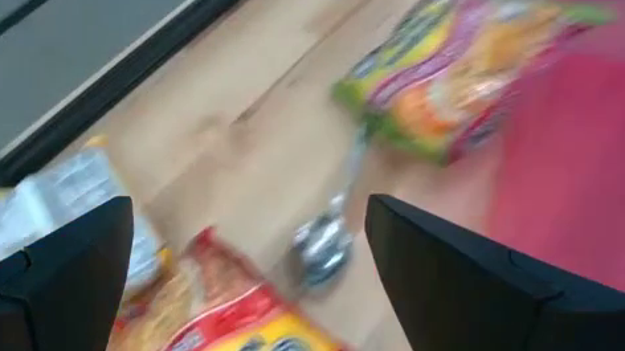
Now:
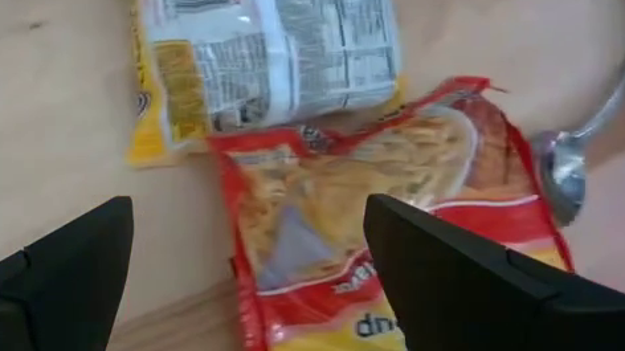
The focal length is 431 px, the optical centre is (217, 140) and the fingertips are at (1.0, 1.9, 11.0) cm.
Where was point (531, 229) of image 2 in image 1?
[258, 310]
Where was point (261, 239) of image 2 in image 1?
out of view
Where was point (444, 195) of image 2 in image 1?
[188, 316]
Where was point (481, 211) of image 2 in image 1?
[214, 315]
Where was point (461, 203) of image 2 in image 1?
[200, 316]
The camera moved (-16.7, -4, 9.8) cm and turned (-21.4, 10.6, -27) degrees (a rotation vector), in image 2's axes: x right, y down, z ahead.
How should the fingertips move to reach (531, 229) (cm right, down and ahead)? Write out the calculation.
In image 1: (258, 310)
Lens distortion: small
With the camera's turn undone = (258, 310) rotated by (21.4, -10.6, 27) degrees = (139, 129)
Shift in x = 139 - 531 = -392 px
Pixels from centre = 139 - 217 = -78 px
Depth = (focal length * move right - pixels from centre * move ahead) / shift = (431 * (-16.7) - (-78) * 9.8) / (-392) = (-7197.7 - (-764.4)) / (-392) = -6433.3 / (-392) = 16.4 cm
Right of the camera ~ 12.1 cm
Down from the camera ~ 3.4 cm
Offset = (right, down, depth) - fingertips = (12.1, 3.4, 16.4) - (1.0, 1.9, 11.0) = (11.1, 1.5, 5.4) cm
Would closing now pinch that exact spot? no
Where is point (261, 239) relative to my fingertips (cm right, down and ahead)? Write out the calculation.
In image 1: out of view, so can't triangulate
Depth by eye ~ 15.0 cm
Right of the camera = (x - centre x) * depth / focal length = (261 - 217) * 15.0 / 431 = 1.5 cm
Down from the camera = (y - centre y) * depth / focal length = (239 - 140) * 15.0 / 431 = 3.4 cm
Offset = (right, down, depth) - fingertips = (1.5, 3.4, 15.0) - (1.0, 1.9, 11.0) = (0.5, 1.5, 4.0) cm
Would closing now pinch that exact spot? no
